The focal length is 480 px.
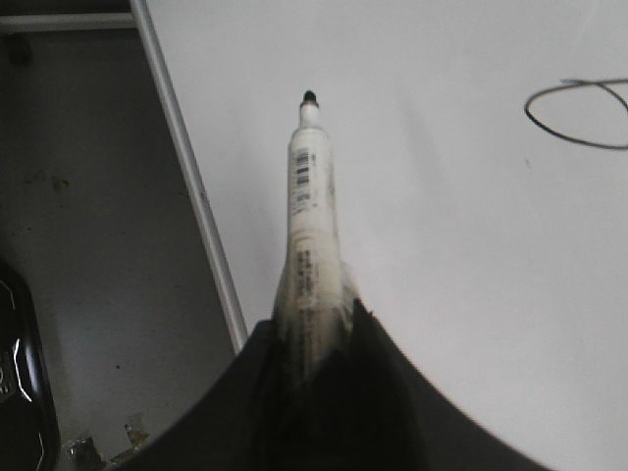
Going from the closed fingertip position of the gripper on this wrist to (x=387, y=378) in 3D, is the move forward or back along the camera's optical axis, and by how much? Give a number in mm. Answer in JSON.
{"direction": "back", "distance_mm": 31}

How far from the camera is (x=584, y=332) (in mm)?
260

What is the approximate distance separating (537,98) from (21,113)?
107.4cm

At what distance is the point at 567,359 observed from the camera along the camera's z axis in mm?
265

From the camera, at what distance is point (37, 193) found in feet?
3.298

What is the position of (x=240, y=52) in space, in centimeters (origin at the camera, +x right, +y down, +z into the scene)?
(-5.6, -13.7, 38.6)

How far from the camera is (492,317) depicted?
28.6 cm

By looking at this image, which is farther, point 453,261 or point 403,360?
point 453,261

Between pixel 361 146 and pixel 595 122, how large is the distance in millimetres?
137

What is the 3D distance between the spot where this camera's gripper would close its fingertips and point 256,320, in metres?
0.280

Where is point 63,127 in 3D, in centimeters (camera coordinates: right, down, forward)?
(-53.8, -21.1, 106.0)

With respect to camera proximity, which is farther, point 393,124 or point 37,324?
point 37,324

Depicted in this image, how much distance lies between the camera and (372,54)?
32.3cm

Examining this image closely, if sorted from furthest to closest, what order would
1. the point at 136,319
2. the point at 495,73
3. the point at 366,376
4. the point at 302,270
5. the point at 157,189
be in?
the point at 157,189
the point at 136,319
the point at 495,73
the point at 302,270
the point at 366,376

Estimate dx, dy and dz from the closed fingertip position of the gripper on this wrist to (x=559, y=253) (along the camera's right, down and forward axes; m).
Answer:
(0.133, -0.016, 0.149)

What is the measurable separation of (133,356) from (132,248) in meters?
0.227

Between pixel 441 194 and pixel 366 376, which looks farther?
pixel 441 194

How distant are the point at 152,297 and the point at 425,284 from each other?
855mm

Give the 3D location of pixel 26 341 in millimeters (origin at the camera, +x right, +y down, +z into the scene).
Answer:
(-511, 212, 877)

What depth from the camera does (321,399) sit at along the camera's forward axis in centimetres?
9.6

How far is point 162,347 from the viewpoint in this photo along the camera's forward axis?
3.385ft

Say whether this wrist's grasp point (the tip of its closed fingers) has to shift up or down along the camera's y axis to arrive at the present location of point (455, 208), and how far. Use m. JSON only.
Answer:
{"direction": "up", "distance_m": 0.041}

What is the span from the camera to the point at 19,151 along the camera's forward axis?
3.321 feet

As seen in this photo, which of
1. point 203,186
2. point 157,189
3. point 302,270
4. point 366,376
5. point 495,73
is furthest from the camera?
point 157,189

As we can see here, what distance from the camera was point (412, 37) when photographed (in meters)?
0.307

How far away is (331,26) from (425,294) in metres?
0.195

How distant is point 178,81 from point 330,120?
0.162 meters
